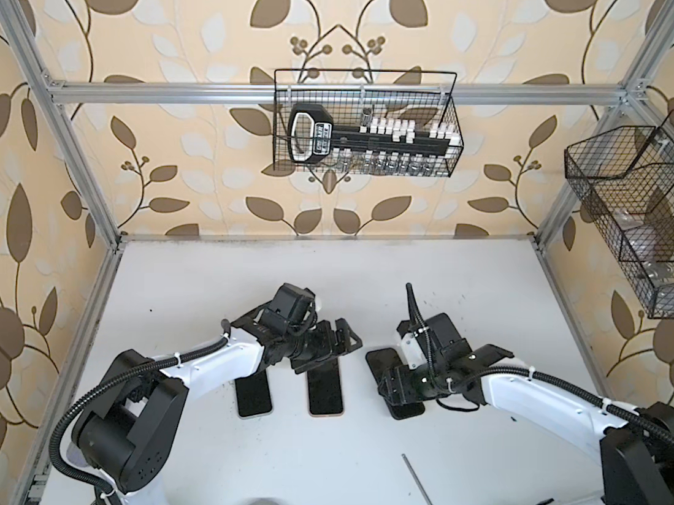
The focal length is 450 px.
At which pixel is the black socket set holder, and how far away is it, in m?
(382, 142), 0.838 m
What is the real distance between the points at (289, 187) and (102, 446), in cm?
79.3
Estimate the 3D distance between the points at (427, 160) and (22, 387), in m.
0.909
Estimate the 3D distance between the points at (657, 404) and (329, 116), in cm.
64.2
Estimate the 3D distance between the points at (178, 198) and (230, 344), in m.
0.661
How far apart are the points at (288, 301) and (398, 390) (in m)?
0.257
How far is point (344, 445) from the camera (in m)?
0.910
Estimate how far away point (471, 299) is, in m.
1.107
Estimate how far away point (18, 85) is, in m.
0.880
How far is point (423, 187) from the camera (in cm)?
113.5
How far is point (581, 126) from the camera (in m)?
1.000
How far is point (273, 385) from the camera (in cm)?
95.9
